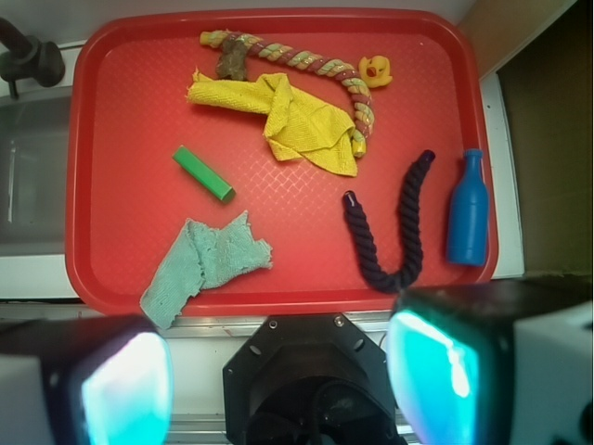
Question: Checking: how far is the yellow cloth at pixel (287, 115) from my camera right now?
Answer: 26.8 centimetres

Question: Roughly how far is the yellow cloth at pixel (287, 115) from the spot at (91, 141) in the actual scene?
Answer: 19.6 centimetres

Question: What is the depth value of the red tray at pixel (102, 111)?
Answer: 29.7 centimetres

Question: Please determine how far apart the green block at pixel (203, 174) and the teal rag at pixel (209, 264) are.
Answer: 8.2 centimetres

